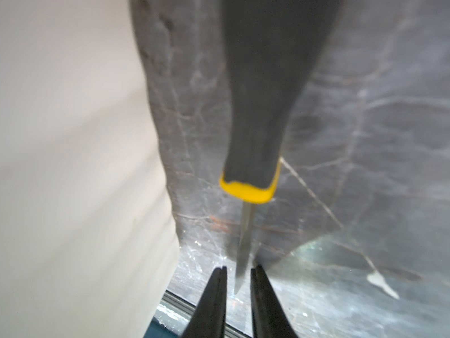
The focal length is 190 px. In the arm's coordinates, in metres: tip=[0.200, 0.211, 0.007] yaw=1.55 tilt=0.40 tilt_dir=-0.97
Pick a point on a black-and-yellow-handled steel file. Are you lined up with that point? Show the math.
Black-and-yellow-handled steel file: pixel (275, 32)
Where the gripper would land: (243, 264)
Offset right in the image ≈ 0.005 m
Offset up in the image ≈ 0.095 m
Image right, in the arm's axes = (cos(yaw), sin(yaw)) = (cos(1.55), sin(1.55)) = (0.021, 1.000)
Image up, in the arm's axes = (-sin(yaw), cos(yaw)) = (-1.000, 0.021)
Move = offset right × image right + offset up × image up = 0.005 × (0.021, 1.000) + 0.095 × (-1.000, 0.021) = (-0.095, 0.007) m
Goal = tip + move = (0.200, 0.211) + (-0.095, 0.007) = (0.105, 0.218) m
Distance to move = √((-0.095)² + 0.007²) = 0.095 m
Lined up (within 0.02 m)? 0.095 ≥ 0.02, so no
